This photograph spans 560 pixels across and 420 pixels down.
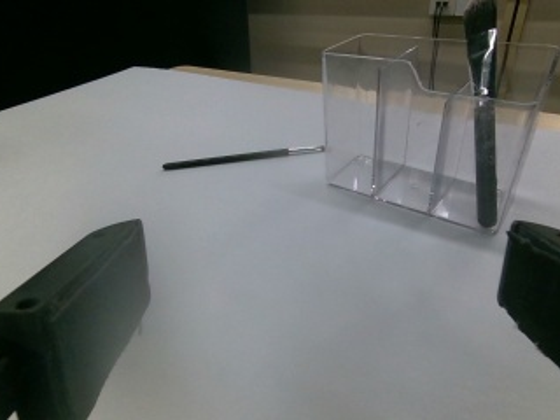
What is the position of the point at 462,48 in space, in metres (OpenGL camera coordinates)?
(0.120, 0.106, -0.244)

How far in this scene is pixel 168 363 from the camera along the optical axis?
18.3 cm

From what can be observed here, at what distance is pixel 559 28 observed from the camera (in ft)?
3.688

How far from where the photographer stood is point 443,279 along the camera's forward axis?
209 millimetres

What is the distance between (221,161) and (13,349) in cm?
29.4

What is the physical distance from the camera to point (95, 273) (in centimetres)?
6.9

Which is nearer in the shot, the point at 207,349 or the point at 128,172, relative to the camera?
the point at 207,349

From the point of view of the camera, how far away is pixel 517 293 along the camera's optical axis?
0.082 meters

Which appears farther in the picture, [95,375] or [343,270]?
[343,270]

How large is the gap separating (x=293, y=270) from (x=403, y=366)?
82 millimetres

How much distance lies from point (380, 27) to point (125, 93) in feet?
3.771

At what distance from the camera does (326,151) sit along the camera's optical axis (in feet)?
0.932

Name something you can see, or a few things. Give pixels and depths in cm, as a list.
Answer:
- thin brush [240,158]: 34.5 cm
- organizer [433,123]: 22.0 cm

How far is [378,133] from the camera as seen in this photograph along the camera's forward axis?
24.6 centimetres

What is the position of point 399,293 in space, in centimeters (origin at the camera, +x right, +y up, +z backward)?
(6.5, -4.5, -20.4)

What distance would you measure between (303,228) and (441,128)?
10.6 cm

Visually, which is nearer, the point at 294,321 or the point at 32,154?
the point at 294,321

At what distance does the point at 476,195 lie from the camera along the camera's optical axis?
8.88 inches
